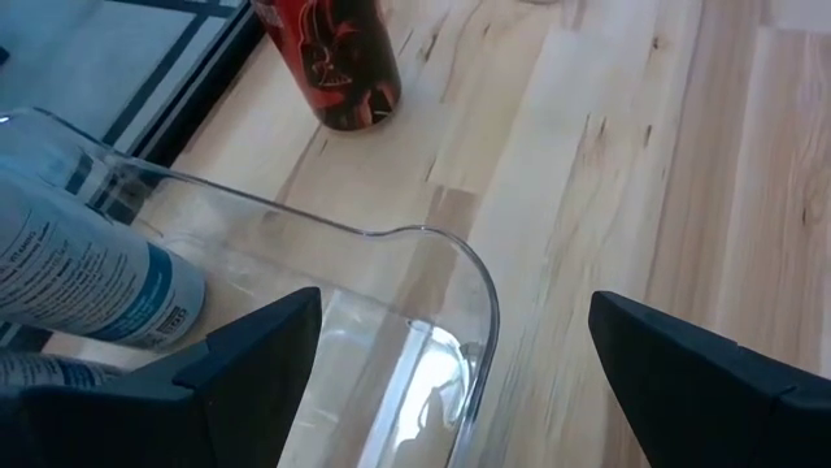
I'm trying to figure out the layout here. Is the silver-and-blue can @ 78,281 on the left or the right of the red can @ 330,59 in the photo?
[a] right
[b] left

b

Would the fingertips undershoot the silver-and-blue can @ 78,281 if the gripper advanced 1.2 inches?
[a] Yes
[b] No

a

Would the fingertips go beyond being level with the red can @ 330,59 if the gripper moved 13 inches the way it points?
[a] No
[b] Yes

b

To get the red can @ 330,59 to the silver-and-blue can @ 78,281, which way does it have to go in the frame: down or up?
[a] down
[b] up

a

